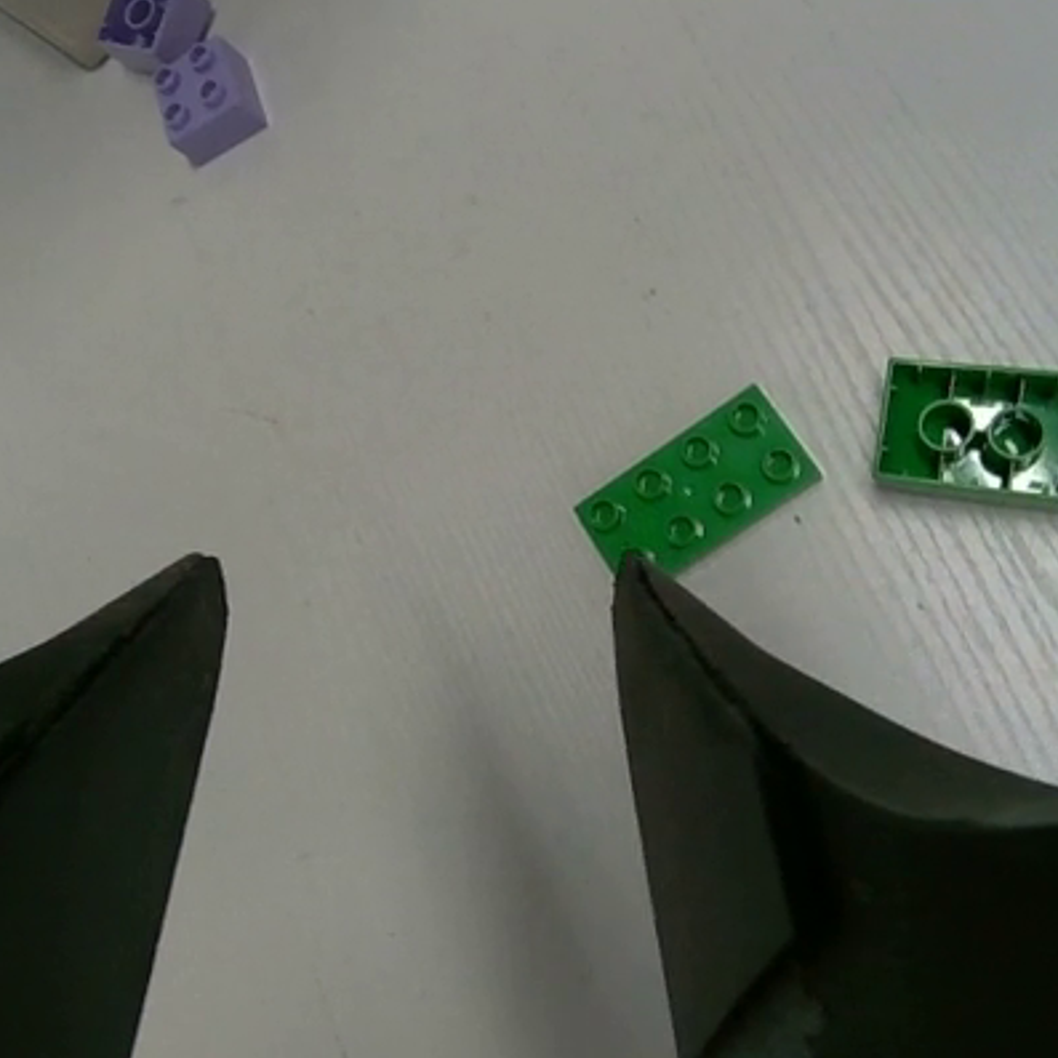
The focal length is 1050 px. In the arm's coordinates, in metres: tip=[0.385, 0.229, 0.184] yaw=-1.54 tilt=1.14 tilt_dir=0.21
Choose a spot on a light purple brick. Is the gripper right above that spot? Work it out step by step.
Light purple brick: at (209, 97)
Going straight down, the gripper lands at: (648, 641)
Error right in the picture ≈ -0.147 m
Error up in the picture ≈ 0.194 m
Picture right, in the arm's axes = (cos(yaw), sin(yaw)) = (cos(-1.54), sin(-1.54)) = (0.031, -1.000)
Picture up, in the arm's axes = (-sin(yaw), cos(yaw)) = (1.000, 0.031)
Move = error right × picture right + error up × picture up = -0.147 × (0.031, -1.000) + 0.194 × (1.000, 0.031) = (0.189, 0.153) m
New position = tip + move = (0.385, 0.229) + (0.189, 0.153) = (0.574, 0.382) m
Length of the move = √(0.189² + 0.153²) = 0.243 m
Lined up (within 0.02 m)? 0.243 ≥ 0.02, so no
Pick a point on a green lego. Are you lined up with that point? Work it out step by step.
Green lego: at (736, 465)
Going straight down, the gripper lands at: (648, 641)
Error right in the picture ≈ 0.029 m
Error up in the picture ≈ 0.048 m
Picture right, in the arm's axes = (cos(yaw), sin(yaw)) = (cos(-1.54), sin(-1.54)) = (0.031, -1.000)
Picture up, in the arm's axes = (-sin(yaw), cos(yaw)) = (1.000, 0.031)
Move = error right × picture right + error up × picture up = 0.029 × (0.031, -1.000) + 0.048 × (1.000, 0.031) = (0.049, -0.028) m
New position = tip + move = (0.385, 0.229) + (0.049, -0.028) = (0.434, 0.201) m
Length of the move = √(0.049² + (-0.028)²) = 0.056 m
Lined up (within 0.02 m)? 0.056 ≥ 0.02, so no
